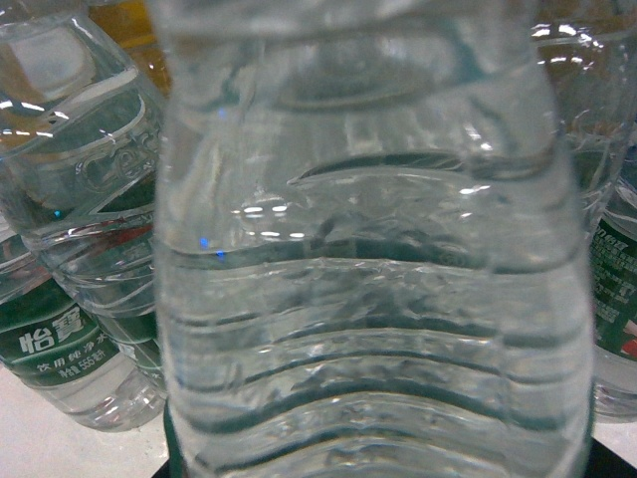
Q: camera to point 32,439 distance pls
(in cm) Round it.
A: 23 centimetres
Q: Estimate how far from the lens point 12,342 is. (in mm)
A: 159 millimetres
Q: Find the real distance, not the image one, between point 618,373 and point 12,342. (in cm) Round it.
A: 25 centimetres
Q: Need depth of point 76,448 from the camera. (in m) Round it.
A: 0.23 metres
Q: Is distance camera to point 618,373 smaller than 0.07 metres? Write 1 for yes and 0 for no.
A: 0
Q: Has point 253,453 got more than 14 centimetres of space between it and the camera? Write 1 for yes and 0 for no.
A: 0
